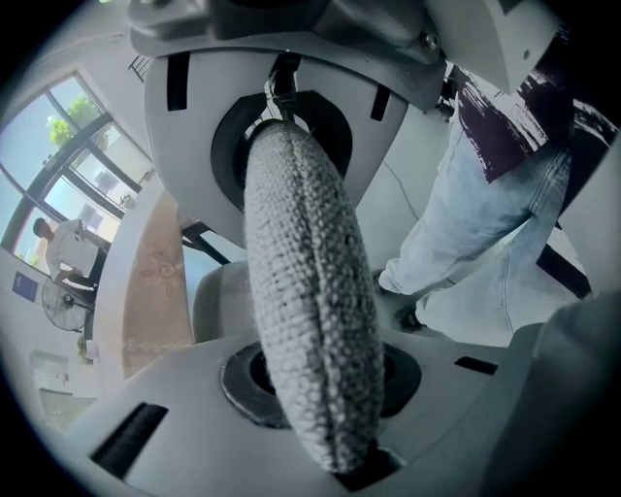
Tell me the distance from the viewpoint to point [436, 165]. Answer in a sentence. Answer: In this image, the depth of point [436, 165] is roughly 104.5 centimetres.
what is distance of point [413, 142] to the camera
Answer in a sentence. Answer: Seen from the camera, point [413, 142] lies at a depth of 122.9 centimetres.
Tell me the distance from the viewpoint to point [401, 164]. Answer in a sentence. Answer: The estimated depth of point [401, 164] from the camera is 113.7 centimetres.
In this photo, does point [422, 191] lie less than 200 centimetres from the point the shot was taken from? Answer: yes
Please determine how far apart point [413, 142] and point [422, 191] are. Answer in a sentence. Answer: Point [422, 191] lies at a distance from point [413, 142] of about 78.7 centimetres.
